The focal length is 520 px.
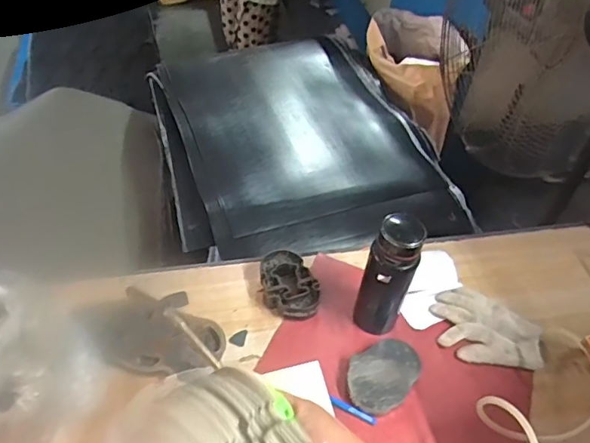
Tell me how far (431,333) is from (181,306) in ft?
1.44

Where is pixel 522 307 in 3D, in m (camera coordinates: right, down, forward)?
(0.423, 0.160, 0.974)

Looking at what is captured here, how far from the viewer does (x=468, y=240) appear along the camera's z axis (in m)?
1.07

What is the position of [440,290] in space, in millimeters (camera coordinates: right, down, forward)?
(262, 123, 939)

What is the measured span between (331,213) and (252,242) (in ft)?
0.66

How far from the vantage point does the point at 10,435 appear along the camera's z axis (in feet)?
2.02

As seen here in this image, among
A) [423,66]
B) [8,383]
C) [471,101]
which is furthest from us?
[471,101]

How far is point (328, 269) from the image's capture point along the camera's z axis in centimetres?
97.7

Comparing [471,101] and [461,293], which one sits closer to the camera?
[461,293]

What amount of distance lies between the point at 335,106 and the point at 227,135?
1.154ft

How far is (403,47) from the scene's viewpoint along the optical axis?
6.764 feet

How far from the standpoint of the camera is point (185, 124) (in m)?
1.43

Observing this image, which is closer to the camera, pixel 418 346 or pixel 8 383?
pixel 8 383

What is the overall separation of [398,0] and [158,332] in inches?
90.70

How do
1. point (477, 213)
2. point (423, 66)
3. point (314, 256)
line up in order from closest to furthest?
point (314, 256) → point (423, 66) → point (477, 213)

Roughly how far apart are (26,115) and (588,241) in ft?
5.75

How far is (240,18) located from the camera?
2.72 meters

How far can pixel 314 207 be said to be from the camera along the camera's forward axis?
4.044 ft

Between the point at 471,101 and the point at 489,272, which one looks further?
the point at 471,101

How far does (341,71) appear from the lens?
173.2 centimetres

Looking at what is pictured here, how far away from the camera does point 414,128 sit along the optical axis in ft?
4.97

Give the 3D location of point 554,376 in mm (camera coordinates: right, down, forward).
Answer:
(428, 257, 864)

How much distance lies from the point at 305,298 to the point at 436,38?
1.56 meters
